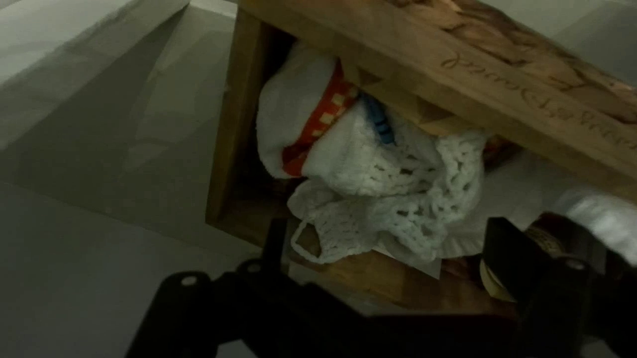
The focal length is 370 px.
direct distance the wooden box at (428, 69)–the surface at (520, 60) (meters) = 0.068
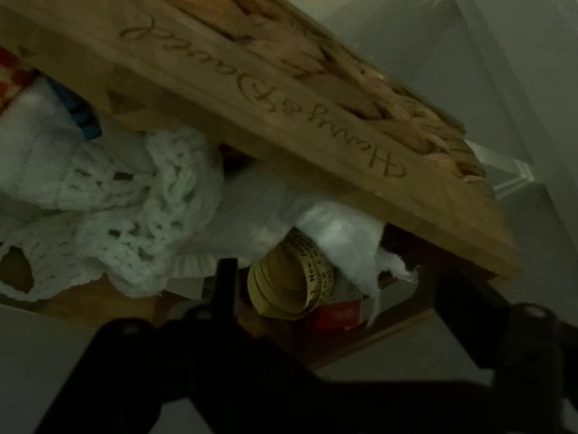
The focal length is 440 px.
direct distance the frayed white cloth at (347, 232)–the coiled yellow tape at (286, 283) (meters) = 0.153
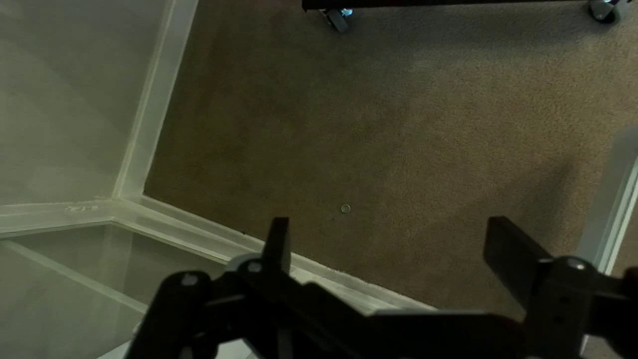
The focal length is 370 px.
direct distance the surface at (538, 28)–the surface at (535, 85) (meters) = 0.120
